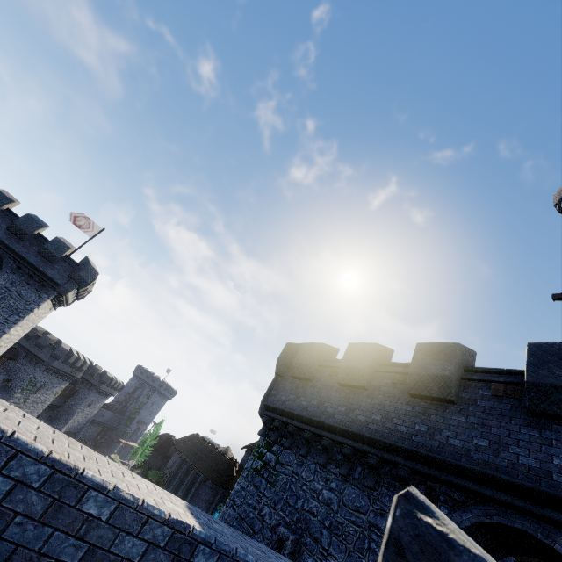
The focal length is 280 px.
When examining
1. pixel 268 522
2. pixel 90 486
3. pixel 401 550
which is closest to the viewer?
pixel 401 550

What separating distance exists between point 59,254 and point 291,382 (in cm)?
2195

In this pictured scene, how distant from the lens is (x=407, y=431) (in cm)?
834

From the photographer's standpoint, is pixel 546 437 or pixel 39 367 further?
pixel 39 367

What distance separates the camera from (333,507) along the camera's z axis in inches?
342

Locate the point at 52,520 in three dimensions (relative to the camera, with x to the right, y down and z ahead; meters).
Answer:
(-2.19, 2.29, 2.69)

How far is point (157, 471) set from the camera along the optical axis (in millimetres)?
50188

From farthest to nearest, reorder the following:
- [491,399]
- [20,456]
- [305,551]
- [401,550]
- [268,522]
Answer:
[268,522] > [305,551] > [491,399] > [20,456] > [401,550]

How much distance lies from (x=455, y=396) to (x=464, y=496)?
7.63 feet

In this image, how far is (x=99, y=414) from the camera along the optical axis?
67.4m

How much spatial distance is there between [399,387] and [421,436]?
1.76m

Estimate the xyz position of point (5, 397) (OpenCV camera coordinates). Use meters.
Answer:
(-36.89, 15.59, 37.66)

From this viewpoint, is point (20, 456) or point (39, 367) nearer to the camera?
point (20, 456)

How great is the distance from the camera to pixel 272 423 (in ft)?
43.3

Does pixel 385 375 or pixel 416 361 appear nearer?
pixel 416 361

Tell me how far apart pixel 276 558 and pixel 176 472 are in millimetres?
51242

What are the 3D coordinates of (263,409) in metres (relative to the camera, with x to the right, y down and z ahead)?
(-0.83, 6.27, 13.70)

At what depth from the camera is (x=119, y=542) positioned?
2.96 metres

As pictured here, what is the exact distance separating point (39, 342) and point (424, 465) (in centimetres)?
5148

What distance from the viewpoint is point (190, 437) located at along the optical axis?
190ft

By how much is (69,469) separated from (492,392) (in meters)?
9.15

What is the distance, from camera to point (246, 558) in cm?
371

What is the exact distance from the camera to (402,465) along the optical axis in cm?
791
